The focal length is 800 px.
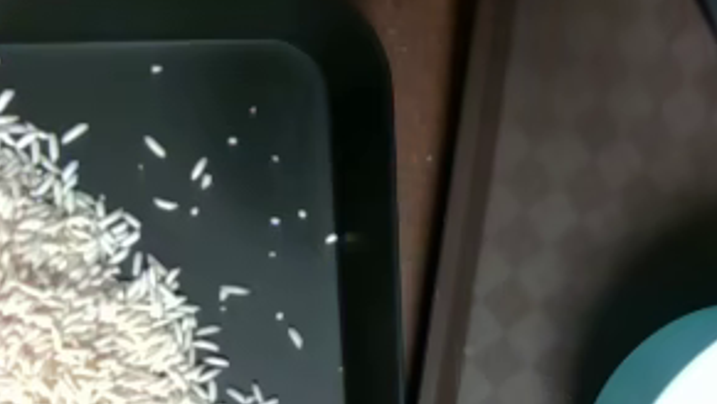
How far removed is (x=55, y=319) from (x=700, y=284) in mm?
179

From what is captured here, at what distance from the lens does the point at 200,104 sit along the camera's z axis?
0.209 metres

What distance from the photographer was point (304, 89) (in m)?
0.212

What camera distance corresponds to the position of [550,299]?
0.226 m

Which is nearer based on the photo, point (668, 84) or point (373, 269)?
point (373, 269)

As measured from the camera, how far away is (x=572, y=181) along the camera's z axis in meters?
0.224

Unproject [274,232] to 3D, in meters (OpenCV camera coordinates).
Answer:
(-0.021, 0.008, 0.214)

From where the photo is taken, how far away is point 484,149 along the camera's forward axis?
22.0 cm

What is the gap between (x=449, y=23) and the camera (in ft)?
0.713

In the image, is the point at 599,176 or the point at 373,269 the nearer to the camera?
the point at 373,269

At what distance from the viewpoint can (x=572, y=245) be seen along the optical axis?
0.740 ft

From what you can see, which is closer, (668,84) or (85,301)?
(85,301)

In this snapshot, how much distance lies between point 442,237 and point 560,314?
42 mm

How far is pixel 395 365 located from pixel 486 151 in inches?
2.68

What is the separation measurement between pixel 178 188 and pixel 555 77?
0.346 feet

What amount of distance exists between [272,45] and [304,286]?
2.49 inches

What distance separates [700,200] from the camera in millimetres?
230

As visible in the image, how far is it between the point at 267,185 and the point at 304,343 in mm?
44

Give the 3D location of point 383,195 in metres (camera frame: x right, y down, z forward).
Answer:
(0.006, -0.001, 0.185)

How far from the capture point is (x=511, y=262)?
22.4 cm

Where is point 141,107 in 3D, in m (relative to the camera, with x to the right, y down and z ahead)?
(-0.053, -0.023, 0.207)
